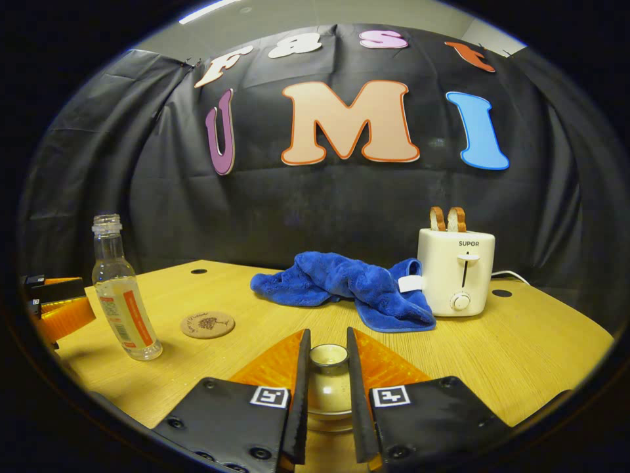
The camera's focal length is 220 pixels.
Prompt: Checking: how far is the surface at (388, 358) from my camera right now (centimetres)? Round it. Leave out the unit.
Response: 9

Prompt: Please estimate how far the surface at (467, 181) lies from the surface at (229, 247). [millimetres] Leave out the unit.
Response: 785

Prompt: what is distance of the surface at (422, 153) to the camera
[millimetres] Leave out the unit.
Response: 485

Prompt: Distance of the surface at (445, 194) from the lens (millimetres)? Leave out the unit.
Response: 485

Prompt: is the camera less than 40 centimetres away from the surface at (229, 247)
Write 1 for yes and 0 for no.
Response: 0

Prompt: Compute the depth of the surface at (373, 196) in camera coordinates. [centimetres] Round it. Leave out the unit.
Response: 54

